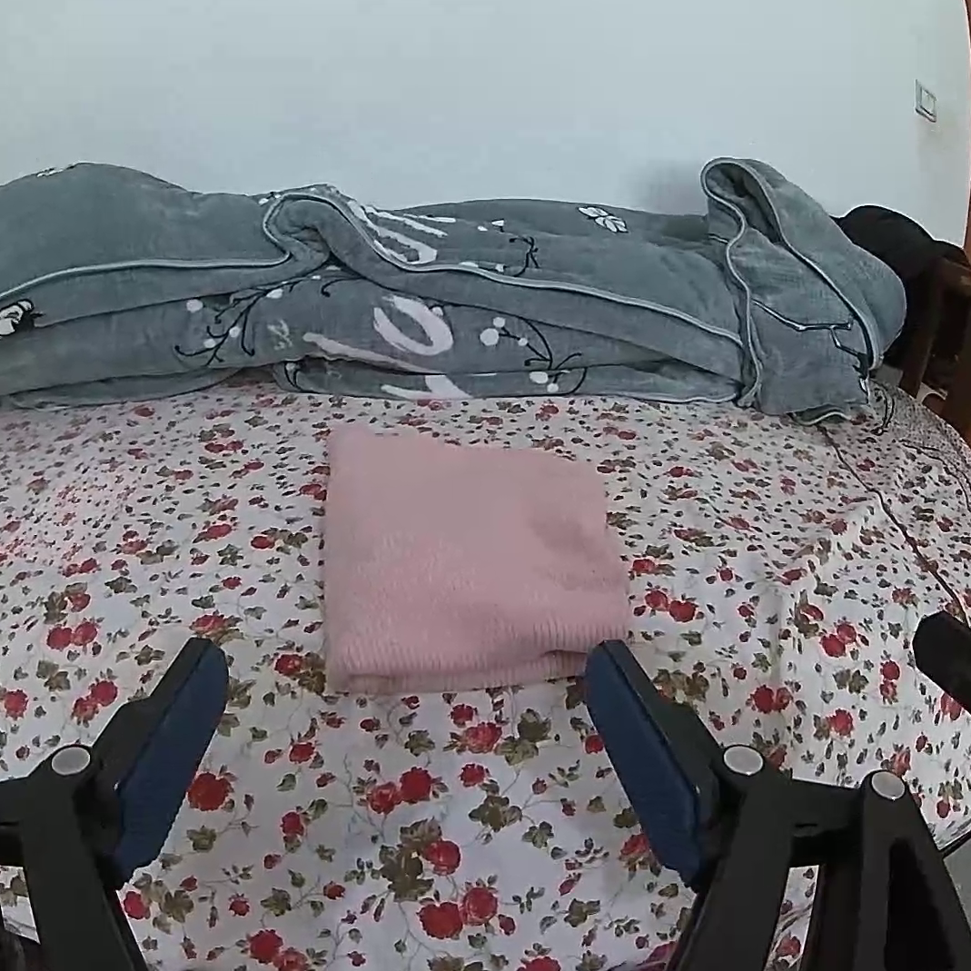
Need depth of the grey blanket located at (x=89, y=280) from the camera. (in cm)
55.7 centimeters.
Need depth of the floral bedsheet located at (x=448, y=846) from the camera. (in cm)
24.9 centimeters.
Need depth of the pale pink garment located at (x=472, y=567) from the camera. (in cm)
32.8 centimeters.
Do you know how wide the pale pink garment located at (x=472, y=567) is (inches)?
7.5 inches.
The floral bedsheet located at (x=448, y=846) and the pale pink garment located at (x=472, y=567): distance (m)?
0.161 meters.
